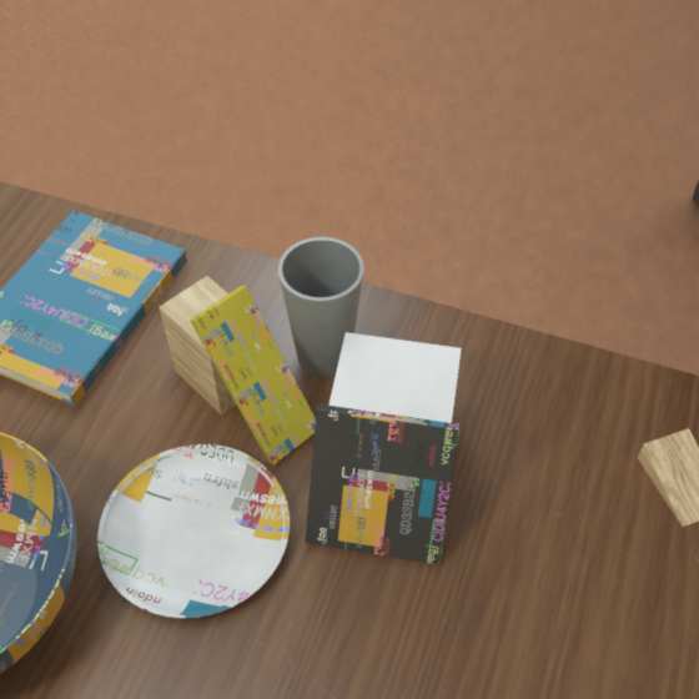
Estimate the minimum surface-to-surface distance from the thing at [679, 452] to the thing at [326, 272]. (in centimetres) 24
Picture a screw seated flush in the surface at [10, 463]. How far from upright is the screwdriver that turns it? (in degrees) 70
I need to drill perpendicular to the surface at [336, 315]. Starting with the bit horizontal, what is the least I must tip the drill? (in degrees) 5
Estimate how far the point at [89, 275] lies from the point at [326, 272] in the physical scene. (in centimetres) 23
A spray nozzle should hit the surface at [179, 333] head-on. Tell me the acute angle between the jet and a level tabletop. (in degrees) 1
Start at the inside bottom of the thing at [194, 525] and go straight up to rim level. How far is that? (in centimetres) 1
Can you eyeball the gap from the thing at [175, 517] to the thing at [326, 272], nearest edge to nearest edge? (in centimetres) 10
